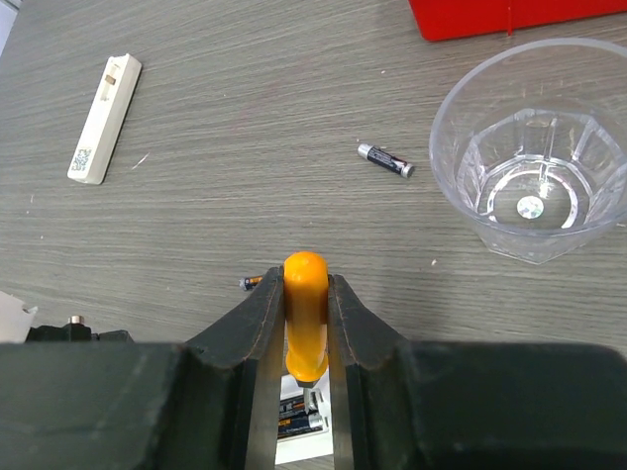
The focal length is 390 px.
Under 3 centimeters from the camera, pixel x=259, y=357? no
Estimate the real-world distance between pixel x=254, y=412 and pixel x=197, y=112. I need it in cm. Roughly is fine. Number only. 36
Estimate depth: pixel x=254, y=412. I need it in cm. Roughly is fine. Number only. 6
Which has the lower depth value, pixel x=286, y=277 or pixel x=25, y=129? pixel x=286, y=277
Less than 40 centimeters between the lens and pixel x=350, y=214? yes
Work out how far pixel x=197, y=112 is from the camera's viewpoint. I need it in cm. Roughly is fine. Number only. 37
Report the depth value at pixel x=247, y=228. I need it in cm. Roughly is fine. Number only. 31
